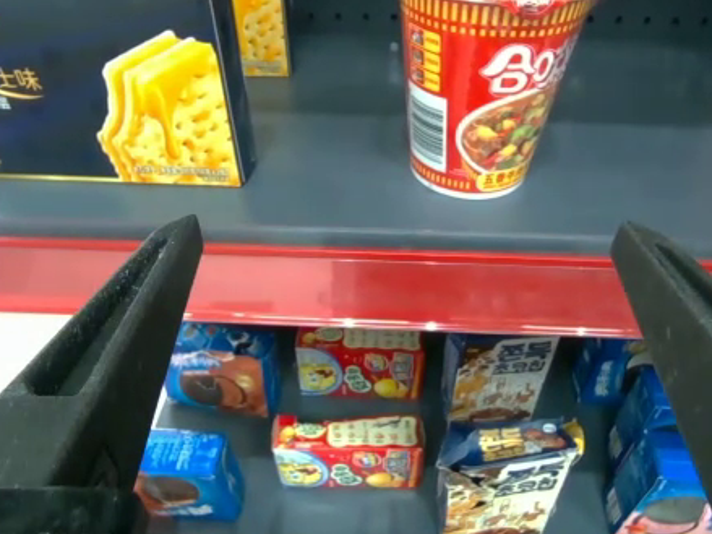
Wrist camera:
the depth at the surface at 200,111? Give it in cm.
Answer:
I'd estimate 23.9 cm.
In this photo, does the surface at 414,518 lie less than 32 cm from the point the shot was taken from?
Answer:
nope
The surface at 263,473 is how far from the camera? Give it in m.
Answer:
That's 0.535 m.
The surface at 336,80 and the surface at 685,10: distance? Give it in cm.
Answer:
Just about 29.4 cm.
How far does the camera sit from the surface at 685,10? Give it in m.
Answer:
Somewhere near 0.414 m.
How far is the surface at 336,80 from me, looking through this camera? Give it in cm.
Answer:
Approximately 36.2 cm.
